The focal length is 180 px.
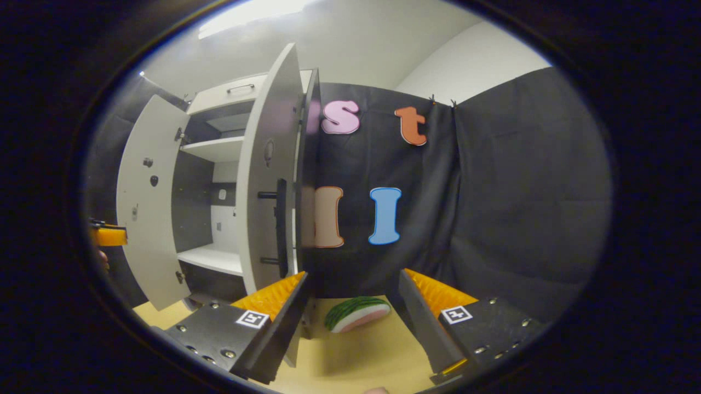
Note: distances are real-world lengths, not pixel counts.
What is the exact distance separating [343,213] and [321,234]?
0.151m

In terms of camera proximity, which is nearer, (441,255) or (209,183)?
(209,183)

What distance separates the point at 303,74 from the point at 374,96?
520mm

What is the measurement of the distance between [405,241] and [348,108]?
832 mm

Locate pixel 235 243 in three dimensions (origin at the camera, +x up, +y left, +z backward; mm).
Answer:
(-220, 527, -650)

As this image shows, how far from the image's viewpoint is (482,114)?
659 mm

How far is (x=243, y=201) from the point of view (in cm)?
17.1

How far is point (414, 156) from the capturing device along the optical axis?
2.773 ft

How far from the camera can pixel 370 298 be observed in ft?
2.099

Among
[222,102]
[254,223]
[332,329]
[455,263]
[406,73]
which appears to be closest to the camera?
[254,223]

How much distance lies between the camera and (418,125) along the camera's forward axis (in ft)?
2.788

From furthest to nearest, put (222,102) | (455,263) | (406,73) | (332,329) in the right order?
(406,73), (455,263), (332,329), (222,102)

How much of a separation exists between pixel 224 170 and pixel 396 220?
86.4 cm

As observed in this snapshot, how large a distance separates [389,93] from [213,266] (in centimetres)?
126.3

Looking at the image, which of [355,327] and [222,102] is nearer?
[222,102]

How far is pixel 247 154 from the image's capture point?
0.171 meters

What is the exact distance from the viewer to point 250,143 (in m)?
0.171

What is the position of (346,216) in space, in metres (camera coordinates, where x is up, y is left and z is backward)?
(-0.080, 0.020, -0.797)

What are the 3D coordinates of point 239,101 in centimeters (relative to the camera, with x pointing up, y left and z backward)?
(37.4, 37.1, -40.2)

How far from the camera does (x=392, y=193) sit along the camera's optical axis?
824mm

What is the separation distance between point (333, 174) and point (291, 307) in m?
0.725

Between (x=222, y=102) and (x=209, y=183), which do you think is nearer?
(x=222, y=102)

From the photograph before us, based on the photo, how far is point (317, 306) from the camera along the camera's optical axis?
0.711 metres
